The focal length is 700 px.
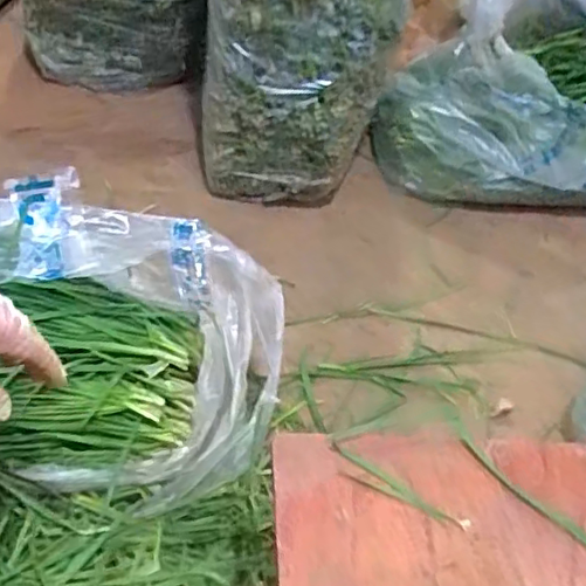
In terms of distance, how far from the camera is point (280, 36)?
1.148 m

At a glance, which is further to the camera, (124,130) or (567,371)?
(124,130)

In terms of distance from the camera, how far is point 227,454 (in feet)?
2.901

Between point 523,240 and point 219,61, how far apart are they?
68.9 cm

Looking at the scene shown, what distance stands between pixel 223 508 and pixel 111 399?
0.193 m

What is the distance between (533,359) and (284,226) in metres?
0.524

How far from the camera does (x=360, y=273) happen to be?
53.00 inches

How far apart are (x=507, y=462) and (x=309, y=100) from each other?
2.495 ft

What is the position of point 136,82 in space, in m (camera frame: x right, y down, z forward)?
(-0.360, -0.482, 1.564)

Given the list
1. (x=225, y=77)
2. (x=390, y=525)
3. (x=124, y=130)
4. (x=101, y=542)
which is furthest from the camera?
(x=124, y=130)

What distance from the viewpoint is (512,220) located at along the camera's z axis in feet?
4.754

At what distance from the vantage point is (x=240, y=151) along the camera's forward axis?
125.8 centimetres

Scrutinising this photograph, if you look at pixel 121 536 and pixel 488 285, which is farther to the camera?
pixel 488 285

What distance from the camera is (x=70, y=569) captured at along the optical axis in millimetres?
738

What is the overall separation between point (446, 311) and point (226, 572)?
2.299 ft

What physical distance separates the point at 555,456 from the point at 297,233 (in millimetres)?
834

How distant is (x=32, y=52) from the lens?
1532 millimetres

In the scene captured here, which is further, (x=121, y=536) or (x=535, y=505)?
(x=121, y=536)

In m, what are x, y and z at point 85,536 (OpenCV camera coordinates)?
(-0.231, 0.270, 0.761)

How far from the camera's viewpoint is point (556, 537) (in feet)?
1.929

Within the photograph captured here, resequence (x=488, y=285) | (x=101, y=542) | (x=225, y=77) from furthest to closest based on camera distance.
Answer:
(x=488, y=285) > (x=225, y=77) > (x=101, y=542)

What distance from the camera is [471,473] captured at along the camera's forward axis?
0.607 m

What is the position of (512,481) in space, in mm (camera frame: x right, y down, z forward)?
(186, 160, 613)
